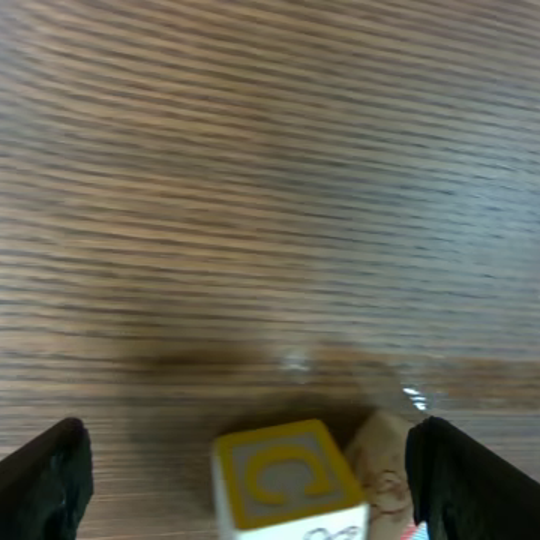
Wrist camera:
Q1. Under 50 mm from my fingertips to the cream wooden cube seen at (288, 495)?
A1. yes

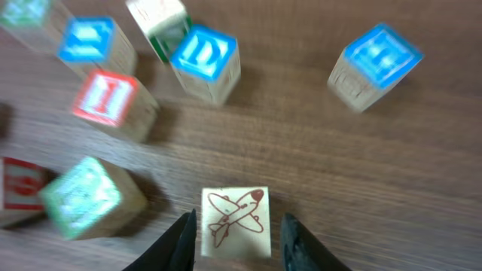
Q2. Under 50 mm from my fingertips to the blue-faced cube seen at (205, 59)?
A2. no

